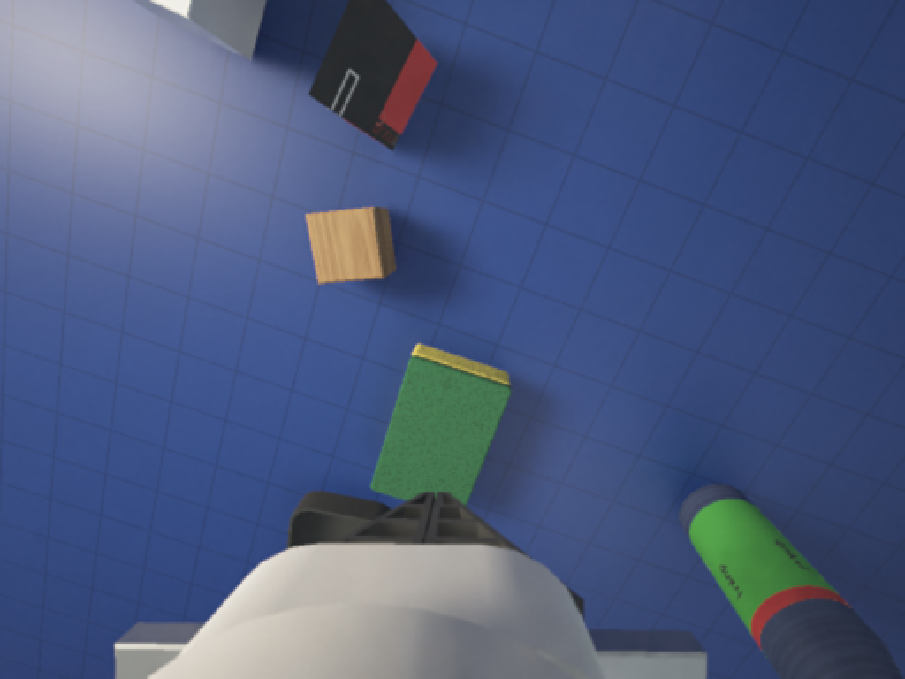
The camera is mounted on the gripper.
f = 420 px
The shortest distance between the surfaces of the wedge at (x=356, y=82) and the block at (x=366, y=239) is 3 cm.
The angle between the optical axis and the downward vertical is 17°.
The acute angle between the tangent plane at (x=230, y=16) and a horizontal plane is 90°.
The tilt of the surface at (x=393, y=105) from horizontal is 65°.
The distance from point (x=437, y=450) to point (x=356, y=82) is 19 cm.
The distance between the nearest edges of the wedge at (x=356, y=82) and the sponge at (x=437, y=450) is 11 cm.
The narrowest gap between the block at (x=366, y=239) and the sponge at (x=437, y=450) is 5 cm.
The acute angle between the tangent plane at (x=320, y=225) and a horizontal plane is 0°.
